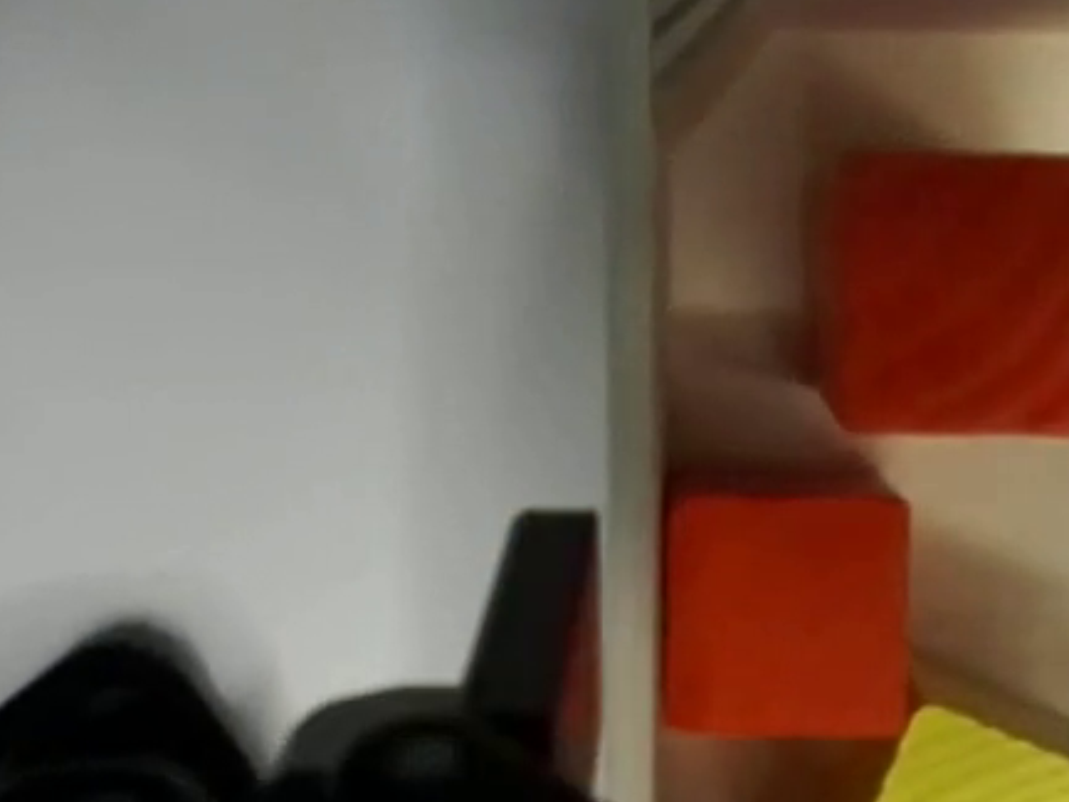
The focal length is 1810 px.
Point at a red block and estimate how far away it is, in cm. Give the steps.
Position in the image: (969, 238)
Endpoints: (965, 156), (965, 435)
Apparent size = 435 - 156 = 279 px
Physical size ≈ 3.1 cm
Distance = focal length · physical size / apparent size = 1810 · 3.1 / 279 = 20.1 cm
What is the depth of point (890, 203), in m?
0.203
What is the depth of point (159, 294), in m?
0.249
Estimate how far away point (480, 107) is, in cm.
24.8
